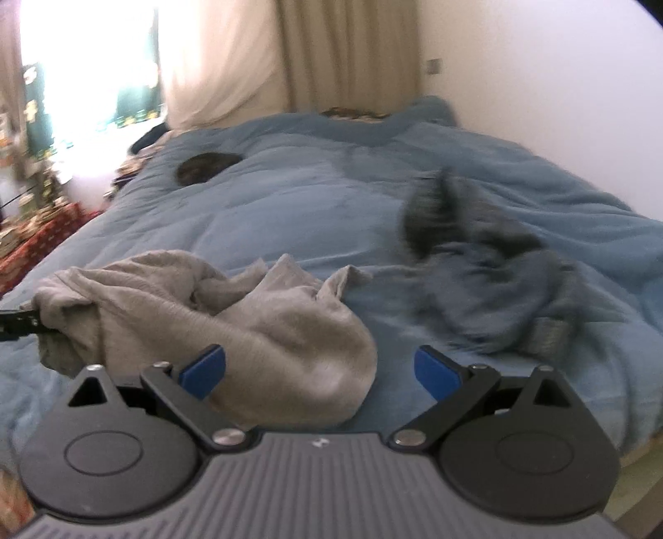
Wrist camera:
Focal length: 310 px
From the viewpoint of this photo, pixel column 144, row 129 is 1756 mm away.
Of pixel column 292, row 182 and pixel column 350, row 235, the lower depth value goes to pixel column 350, row 235.
The distance between the camera and pixel column 544, row 65 comes out to 585 mm.
Checking pixel column 330, row 36 against pixel column 199, row 170, the farther from the camera turns out to be pixel column 330, row 36.
